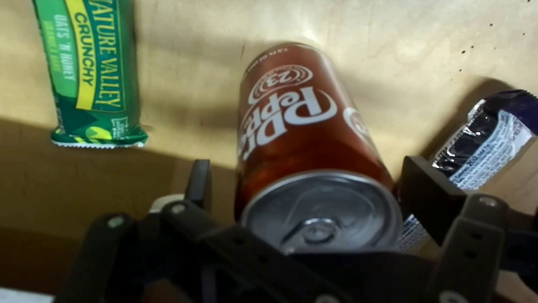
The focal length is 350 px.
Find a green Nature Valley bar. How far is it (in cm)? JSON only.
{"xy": [91, 54], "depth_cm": 16.8}
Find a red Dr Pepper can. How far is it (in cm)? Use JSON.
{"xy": [294, 122], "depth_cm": 13.4}
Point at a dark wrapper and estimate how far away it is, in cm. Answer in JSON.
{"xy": [483, 141], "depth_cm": 19.9}
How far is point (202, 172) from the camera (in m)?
0.14
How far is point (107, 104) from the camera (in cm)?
18.4
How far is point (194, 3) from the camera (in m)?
0.18
